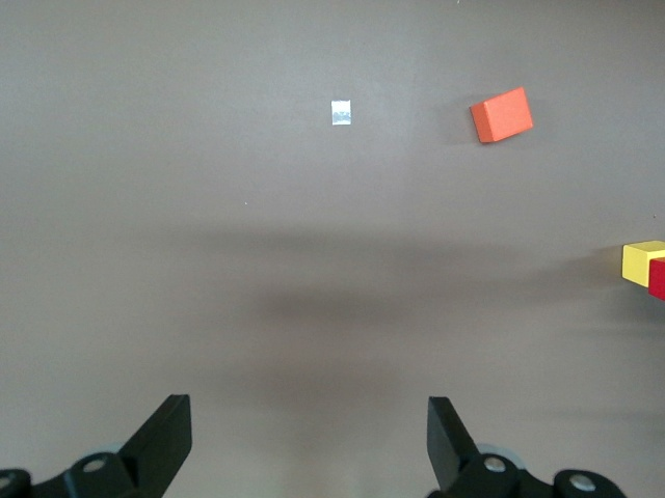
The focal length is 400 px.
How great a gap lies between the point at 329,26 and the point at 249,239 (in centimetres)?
28.5

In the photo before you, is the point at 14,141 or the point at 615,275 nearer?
the point at 14,141

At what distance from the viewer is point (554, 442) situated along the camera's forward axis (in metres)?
0.635

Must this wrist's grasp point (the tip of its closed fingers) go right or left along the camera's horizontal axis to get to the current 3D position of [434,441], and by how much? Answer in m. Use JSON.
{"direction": "right", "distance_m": 0.045}

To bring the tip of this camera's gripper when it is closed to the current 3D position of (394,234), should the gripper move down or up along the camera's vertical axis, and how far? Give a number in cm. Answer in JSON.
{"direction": "up", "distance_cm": 8.7}

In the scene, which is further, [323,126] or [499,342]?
[499,342]

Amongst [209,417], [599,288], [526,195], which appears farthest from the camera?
[209,417]

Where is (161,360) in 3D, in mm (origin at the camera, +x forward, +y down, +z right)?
(588, 157, -256)

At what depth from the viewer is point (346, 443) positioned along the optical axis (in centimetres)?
62.9

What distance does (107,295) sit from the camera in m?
0.562

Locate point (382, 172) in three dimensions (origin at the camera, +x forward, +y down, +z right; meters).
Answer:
(0.528, -0.106, 0.062)

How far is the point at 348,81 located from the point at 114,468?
485 millimetres

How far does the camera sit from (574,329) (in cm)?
58.8

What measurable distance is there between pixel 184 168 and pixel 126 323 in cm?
24.0

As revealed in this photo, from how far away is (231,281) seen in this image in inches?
22.08

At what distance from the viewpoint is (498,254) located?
55.9 cm

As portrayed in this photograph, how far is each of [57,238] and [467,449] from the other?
0.600 m

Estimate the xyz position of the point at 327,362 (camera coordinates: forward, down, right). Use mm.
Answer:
(592, 161, -12)

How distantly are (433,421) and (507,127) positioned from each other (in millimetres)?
431

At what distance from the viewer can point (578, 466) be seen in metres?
0.648

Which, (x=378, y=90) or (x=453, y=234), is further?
(x=453, y=234)

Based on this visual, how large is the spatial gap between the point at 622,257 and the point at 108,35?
735mm

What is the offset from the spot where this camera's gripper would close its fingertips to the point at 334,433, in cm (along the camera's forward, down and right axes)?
(45.9, 21.7, 0.8)

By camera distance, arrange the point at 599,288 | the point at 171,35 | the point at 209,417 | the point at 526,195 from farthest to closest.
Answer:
1. the point at 209,417
2. the point at 599,288
3. the point at 526,195
4. the point at 171,35

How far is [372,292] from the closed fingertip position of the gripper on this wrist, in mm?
408

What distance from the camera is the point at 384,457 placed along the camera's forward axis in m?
0.636

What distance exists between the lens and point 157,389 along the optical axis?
59.9 centimetres
